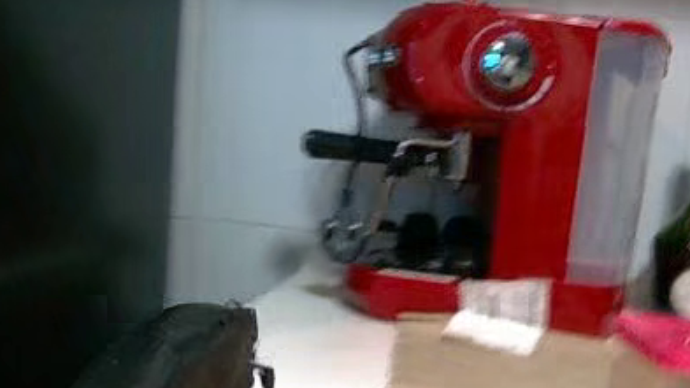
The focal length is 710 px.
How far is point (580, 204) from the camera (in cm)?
60.2
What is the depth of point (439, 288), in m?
0.59
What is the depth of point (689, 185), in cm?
82.4
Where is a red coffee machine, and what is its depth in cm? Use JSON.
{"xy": [532, 104], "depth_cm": 59.1}
